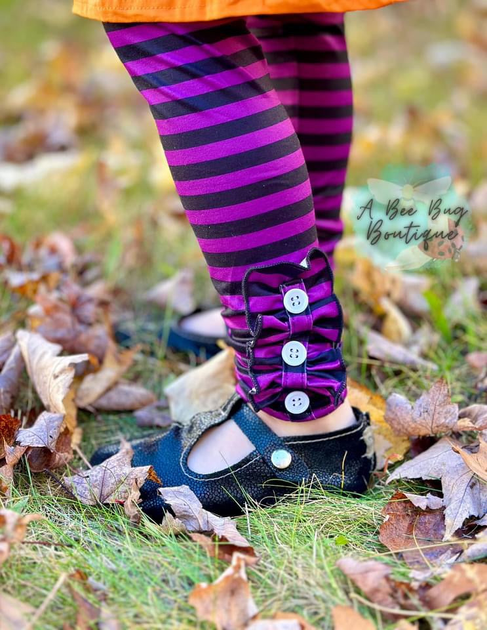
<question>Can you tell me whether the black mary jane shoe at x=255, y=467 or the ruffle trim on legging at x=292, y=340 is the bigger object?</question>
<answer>the black mary jane shoe</answer>
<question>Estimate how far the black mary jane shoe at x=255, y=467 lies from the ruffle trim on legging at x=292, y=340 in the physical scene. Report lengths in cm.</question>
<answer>7.3 cm</answer>
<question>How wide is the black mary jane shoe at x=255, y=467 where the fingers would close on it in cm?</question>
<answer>5.9 cm</answer>
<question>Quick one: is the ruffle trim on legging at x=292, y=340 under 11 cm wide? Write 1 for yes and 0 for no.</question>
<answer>1</answer>
